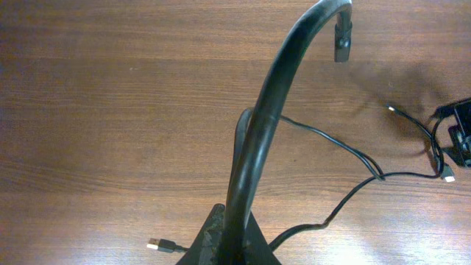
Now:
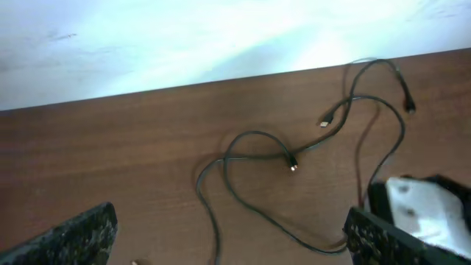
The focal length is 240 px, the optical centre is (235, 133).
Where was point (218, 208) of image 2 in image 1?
[284, 107]
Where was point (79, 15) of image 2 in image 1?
out of view
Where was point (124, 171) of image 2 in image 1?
[205, 63]
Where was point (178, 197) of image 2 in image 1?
[250, 93]
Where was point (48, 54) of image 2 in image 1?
out of view
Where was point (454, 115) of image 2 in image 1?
out of view
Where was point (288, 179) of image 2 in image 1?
[348, 94]
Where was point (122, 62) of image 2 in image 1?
out of view
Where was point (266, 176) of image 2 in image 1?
[329, 87]
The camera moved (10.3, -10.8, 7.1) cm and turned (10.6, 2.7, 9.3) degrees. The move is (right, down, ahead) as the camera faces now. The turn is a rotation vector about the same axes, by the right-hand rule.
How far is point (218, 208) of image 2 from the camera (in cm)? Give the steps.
Match in image 1: (284, 107)
Lens distortion: small
Corrected for the turn = (284, 107) rotated by (-10.6, -2.7, -9.3) degrees = (271, 145)
Disparity in y = 145 − 208 = -63 px
Pixels from centre = 145 − 133 = 12 px
Depth = (focal length × move down − pixels from centre × move ahead) ÷ disparity = (240 × (-10.8) − 12 × 7.1) ÷ (-63) = (-2592 − 85.2) ÷ (-63) = -2677.2 ÷ (-63) = 42.5 cm
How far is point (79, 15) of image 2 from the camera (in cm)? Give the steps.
Match in image 1: out of view, so can't triangulate
Depth ≈ 30.4 cm
